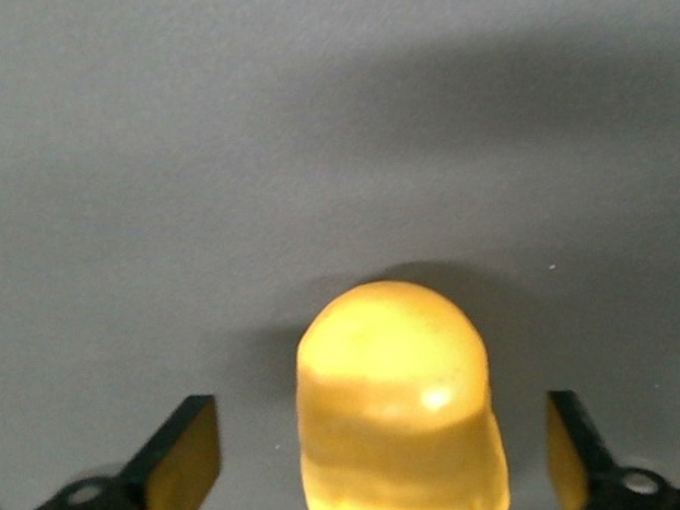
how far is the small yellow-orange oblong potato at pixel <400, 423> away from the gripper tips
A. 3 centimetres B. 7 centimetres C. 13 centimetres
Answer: A.
